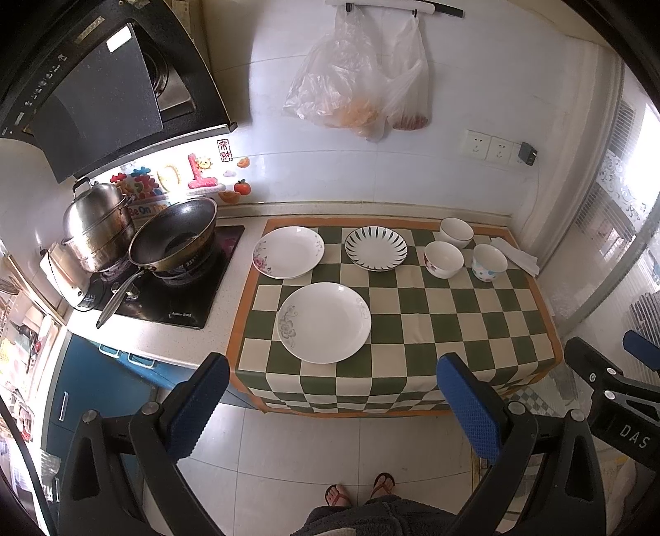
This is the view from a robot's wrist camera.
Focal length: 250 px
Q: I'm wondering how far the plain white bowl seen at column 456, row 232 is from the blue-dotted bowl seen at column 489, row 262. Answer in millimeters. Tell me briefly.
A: About 152 millimeters apart.
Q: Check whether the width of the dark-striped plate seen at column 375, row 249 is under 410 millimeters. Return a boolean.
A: true
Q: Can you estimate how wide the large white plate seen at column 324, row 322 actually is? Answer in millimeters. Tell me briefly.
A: Approximately 217 millimeters.
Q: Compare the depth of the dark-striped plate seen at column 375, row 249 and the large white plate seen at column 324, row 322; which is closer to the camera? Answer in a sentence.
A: I'd say the large white plate.
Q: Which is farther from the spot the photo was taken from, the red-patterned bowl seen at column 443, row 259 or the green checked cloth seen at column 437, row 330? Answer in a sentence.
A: The red-patterned bowl is the farther one.
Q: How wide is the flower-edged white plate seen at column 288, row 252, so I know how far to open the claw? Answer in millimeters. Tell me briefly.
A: 217 millimeters wide.
